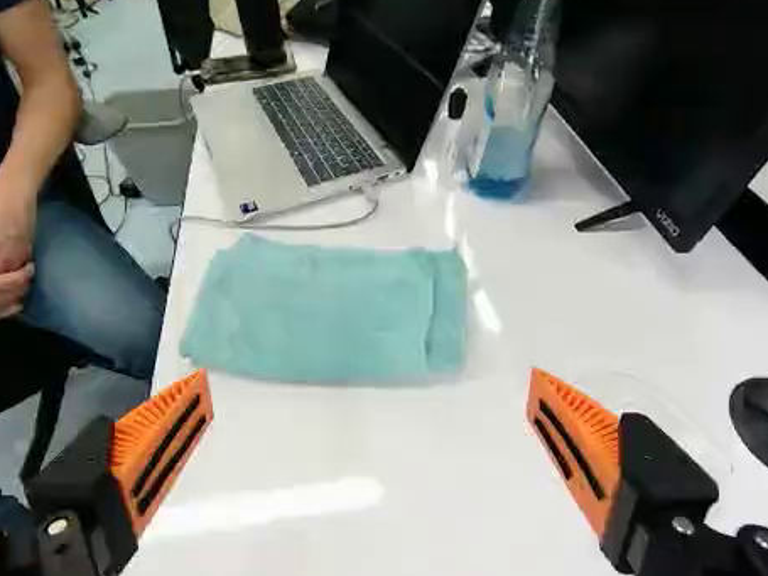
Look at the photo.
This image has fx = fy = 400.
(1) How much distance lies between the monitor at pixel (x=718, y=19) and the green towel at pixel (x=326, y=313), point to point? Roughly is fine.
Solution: 39 cm
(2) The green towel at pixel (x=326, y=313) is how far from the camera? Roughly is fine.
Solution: 36 cm
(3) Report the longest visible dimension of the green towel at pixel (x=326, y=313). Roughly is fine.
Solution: 24 cm
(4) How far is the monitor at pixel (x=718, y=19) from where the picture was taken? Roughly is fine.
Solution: 30 cm
